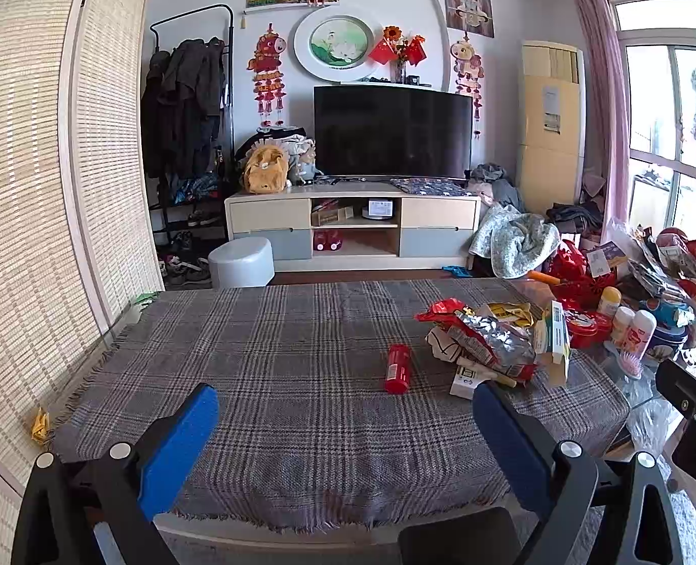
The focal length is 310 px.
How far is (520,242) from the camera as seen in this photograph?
1.69m

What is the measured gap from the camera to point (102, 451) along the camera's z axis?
29.0 centimetres

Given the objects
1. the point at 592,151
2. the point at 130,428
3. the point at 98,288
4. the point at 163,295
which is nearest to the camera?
the point at 130,428

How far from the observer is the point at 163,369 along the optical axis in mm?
471

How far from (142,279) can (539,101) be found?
2.41 m

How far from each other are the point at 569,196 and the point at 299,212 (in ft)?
5.80

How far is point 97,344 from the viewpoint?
1.778 ft

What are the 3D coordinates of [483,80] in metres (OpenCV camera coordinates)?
(1.012, -1.536, 1.826)

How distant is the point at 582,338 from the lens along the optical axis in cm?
49.5

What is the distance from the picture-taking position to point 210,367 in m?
0.48

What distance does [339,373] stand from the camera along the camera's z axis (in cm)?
48.1

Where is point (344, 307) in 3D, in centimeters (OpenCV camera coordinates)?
(-0.7, 5.3, 67.4)

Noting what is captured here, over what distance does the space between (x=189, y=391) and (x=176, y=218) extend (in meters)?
2.02

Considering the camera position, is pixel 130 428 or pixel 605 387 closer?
pixel 130 428

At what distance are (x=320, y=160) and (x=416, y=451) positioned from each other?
6.251 feet

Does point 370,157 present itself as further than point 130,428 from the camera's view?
Yes

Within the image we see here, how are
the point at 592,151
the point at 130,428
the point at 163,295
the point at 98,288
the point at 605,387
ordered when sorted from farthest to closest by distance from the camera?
1. the point at 592,151
2. the point at 163,295
3. the point at 98,288
4. the point at 605,387
5. the point at 130,428

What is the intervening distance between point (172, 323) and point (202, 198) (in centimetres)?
150.1

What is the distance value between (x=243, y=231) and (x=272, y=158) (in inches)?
17.80

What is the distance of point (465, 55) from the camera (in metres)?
1.74

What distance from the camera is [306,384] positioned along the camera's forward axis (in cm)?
45.8

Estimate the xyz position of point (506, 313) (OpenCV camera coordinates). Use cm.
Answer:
(27.0, 5.0, 48.3)

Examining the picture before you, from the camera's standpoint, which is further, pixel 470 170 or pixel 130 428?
pixel 470 170
